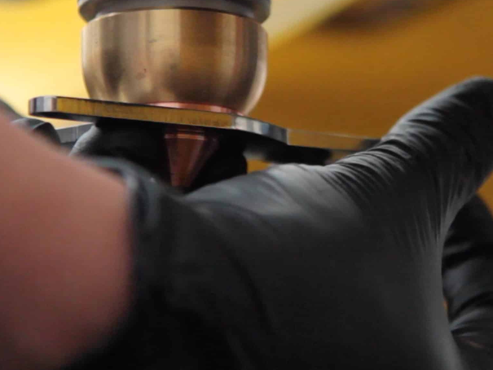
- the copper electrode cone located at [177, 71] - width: 1.9 in.
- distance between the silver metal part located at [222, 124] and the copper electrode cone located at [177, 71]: 1.0 in.
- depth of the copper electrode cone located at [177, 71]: 14.4 in.
